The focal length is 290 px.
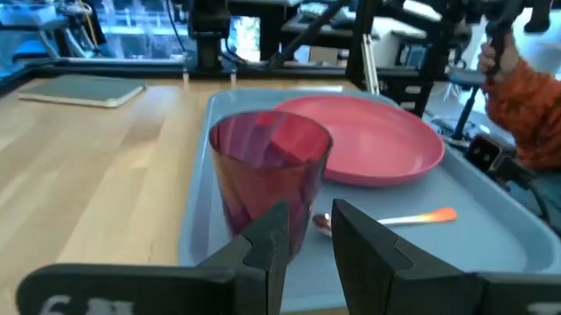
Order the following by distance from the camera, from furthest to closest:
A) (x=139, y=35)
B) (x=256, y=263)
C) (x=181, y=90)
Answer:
(x=139, y=35) > (x=181, y=90) > (x=256, y=263)

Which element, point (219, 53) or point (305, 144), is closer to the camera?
point (305, 144)

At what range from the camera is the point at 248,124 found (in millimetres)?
248

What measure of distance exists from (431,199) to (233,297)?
1.247ft

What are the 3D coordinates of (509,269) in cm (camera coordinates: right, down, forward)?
(22.5, 11.0, 27.6)

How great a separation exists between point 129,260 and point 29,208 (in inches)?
5.55

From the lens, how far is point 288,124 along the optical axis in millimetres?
254

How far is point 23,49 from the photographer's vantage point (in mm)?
2392

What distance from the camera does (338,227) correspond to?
0.091 metres

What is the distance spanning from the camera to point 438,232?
31.4 cm

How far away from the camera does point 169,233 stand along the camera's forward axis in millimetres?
289

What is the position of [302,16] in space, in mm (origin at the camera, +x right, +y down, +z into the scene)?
(92, -595, 1211)

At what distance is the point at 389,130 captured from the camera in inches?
19.37

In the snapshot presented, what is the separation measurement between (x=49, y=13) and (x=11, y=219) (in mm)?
2104

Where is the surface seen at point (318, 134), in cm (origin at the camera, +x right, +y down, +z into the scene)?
(3.1, -1.9, 23.8)

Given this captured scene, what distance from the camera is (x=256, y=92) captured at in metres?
0.590

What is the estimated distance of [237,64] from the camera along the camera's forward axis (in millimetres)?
733

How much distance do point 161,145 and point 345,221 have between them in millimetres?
401

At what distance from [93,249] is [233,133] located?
0.172 meters

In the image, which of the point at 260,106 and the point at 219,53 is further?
the point at 219,53

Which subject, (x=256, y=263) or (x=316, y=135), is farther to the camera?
(x=316, y=135)

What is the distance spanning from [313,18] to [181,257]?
3.771 feet

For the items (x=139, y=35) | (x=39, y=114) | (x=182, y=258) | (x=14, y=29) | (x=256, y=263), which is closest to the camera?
(x=256, y=263)
